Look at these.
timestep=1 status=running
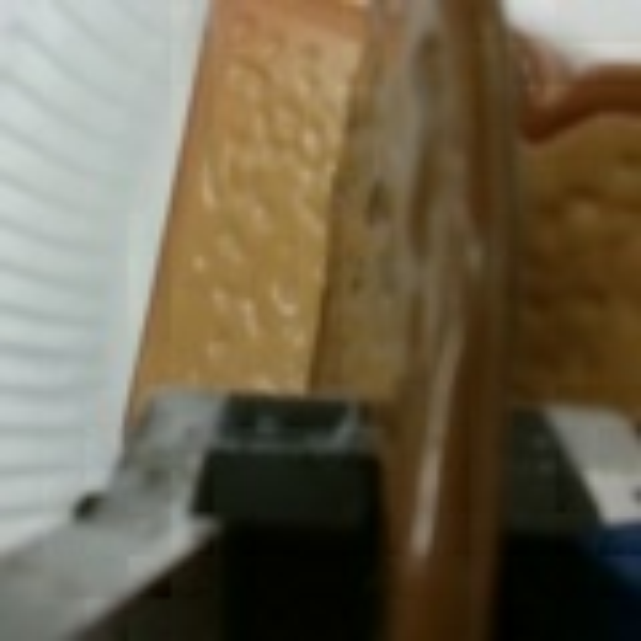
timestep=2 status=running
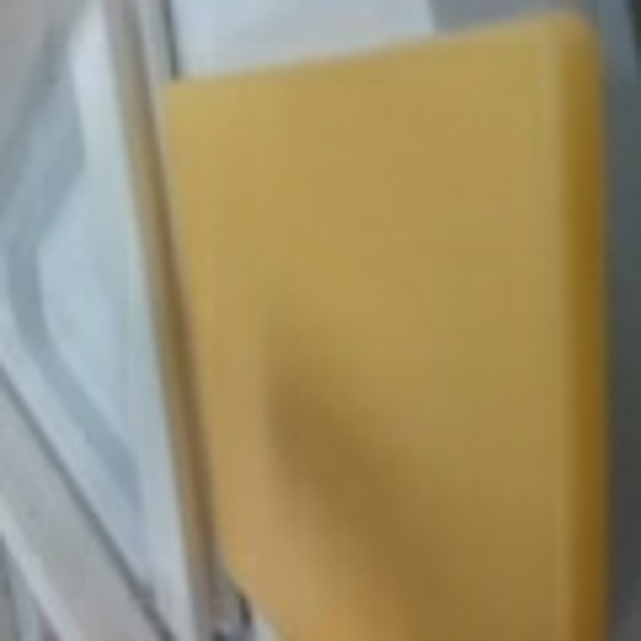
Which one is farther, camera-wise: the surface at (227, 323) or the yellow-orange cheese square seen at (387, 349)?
The surface at (227, 323).
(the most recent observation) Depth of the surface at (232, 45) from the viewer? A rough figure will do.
0.08 meters.
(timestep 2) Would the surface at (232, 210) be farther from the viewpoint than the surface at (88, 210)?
Nope.
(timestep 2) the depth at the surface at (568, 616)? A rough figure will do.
0.05 meters.
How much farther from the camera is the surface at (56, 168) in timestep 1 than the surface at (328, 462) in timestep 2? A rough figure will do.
0.08 meters.
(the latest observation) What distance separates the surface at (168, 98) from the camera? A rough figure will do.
0.09 meters.
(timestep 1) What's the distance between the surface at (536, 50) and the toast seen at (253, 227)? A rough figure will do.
0.04 meters.
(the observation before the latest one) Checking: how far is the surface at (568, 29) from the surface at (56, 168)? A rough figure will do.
0.10 meters.
